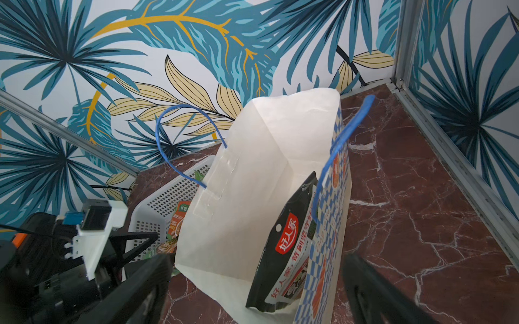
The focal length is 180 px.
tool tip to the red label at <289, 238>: 15.0 centimetres
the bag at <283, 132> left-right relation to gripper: right
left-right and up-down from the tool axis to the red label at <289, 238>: right: 4.2 centimetres, down: 10.0 centimetres
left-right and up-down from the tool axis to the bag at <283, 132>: right: 5.8 centimetres, down: 3.6 centimetres
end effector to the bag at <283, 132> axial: 30.7 centimetres
